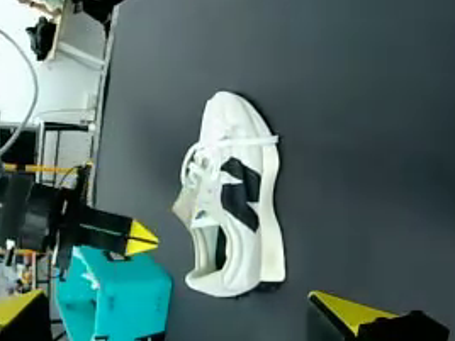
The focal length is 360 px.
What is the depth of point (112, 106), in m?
1.09
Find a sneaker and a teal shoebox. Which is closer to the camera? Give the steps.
Sneaker: pixel (224, 209), depth: about 43.4 cm
Teal shoebox: pixel (111, 297), depth: about 63.4 cm
Depths: 43.4 < 63.4
Closer: sneaker
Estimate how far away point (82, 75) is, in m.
3.37
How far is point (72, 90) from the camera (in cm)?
334.3
